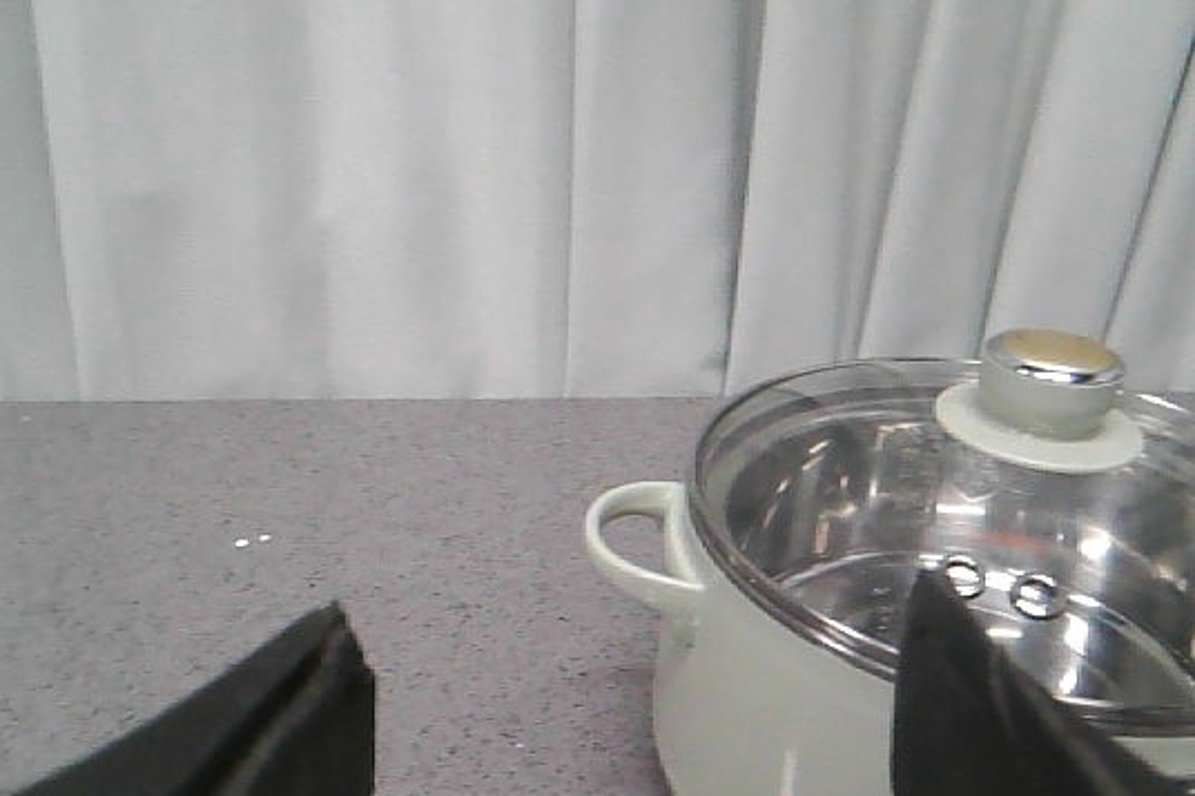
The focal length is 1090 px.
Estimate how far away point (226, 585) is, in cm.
54.8
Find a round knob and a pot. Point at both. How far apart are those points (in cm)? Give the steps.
Round knob: at (1048, 384), depth ≈ 35.4 cm
Pot: at (1008, 462), depth ≈ 35.6 cm
Gap in the image plane ≈ 2.8 cm
Depth gap = 35.6 − 35.4 = 0.2 cm
Total distance = √(gap in the image plane² + depth gap²) = √(2.8² + 0.2²) = 2.8 cm
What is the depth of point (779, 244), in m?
0.735
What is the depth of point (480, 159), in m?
0.683
